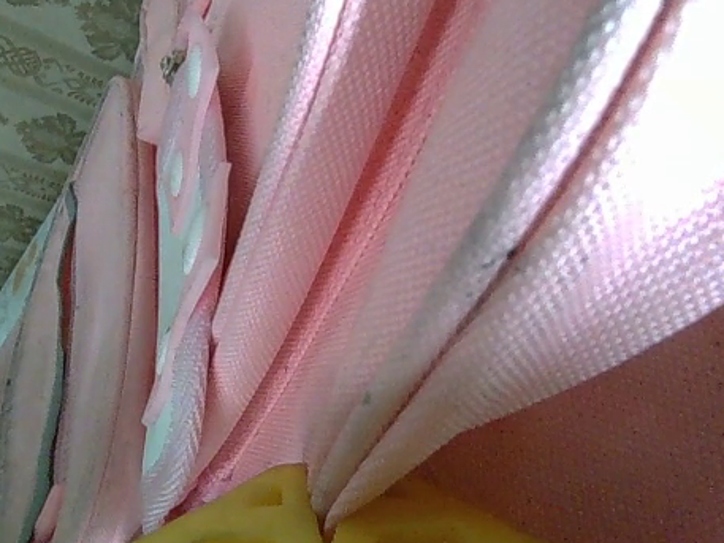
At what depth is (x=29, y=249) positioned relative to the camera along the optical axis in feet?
2.046

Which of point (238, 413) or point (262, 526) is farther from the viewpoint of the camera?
point (238, 413)

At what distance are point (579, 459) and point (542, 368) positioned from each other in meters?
0.027

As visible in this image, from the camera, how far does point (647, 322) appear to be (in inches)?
2.62

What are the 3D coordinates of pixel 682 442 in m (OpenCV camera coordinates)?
(0.040, 0.022, 0.081)

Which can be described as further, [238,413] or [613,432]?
[238,413]

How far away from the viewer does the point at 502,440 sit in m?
0.090

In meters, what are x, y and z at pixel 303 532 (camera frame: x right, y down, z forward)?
(-0.007, 0.030, 0.071)

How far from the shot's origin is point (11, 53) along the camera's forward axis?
0.484 meters

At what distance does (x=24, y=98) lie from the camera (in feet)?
1.714

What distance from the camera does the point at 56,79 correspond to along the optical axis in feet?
1.685

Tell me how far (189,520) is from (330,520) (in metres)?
0.017

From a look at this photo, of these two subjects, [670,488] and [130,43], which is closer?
[670,488]

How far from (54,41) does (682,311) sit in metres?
0.544

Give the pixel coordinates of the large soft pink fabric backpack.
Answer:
(469, 250)

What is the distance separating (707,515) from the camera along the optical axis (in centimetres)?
8.0

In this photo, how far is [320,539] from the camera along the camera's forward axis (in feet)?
0.232
